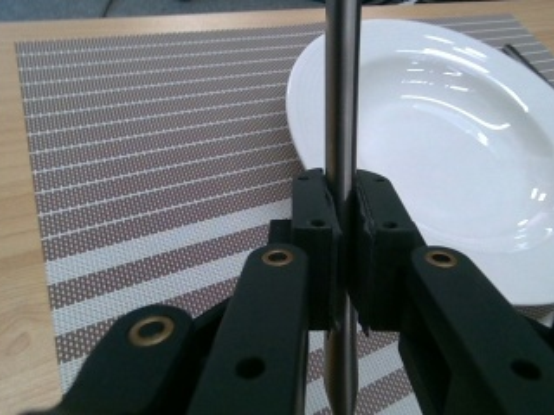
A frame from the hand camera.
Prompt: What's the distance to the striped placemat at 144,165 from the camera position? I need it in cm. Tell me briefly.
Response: The depth is 20.6 centimeters.

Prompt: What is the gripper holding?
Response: a long, thin silver metal utensil

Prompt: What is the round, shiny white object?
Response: a plate

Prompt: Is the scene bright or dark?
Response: bright

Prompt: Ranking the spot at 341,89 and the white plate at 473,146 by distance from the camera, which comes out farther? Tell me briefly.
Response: The white plate is farther.

